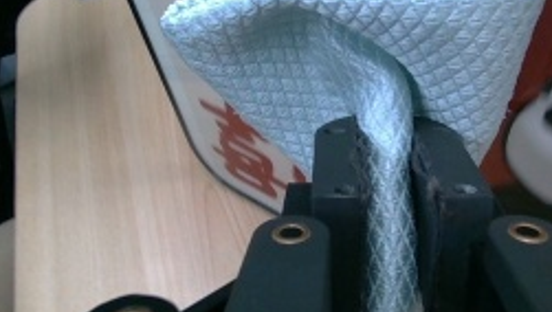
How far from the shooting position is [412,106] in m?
0.092

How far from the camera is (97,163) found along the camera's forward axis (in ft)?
1.051

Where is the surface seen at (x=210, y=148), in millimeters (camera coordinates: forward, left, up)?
(247, 32, 4)

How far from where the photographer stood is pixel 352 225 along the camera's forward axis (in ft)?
0.245

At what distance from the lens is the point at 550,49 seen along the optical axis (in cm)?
8.7

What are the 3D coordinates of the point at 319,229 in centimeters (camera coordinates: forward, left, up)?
(7.1, -0.7, -1.1)

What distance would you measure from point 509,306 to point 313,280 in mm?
26

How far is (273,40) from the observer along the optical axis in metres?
0.092

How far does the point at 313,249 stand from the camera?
0.067 meters

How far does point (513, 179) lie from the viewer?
0.116 m

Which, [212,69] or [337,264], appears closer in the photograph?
[337,264]

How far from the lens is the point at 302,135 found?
4.21 inches

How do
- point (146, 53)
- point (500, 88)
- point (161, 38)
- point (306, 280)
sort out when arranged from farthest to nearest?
point (146, 53)
point (161, 38)
point (500, 88)
point (306, 280)

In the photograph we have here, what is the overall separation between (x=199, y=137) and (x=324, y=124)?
155 millimetres

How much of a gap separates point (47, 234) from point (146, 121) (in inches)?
3.45

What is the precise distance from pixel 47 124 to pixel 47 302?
0.130 metres

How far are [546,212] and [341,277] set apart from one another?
0.237 feet

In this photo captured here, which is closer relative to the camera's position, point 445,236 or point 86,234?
point 445,236

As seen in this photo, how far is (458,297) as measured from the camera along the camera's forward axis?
0.075 meters

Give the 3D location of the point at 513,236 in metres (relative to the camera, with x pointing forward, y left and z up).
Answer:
(0.066, -0.035, -0.012)

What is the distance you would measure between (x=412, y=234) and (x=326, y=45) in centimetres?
3.8

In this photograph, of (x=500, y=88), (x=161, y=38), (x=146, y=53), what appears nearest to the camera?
(x=500, y=88)
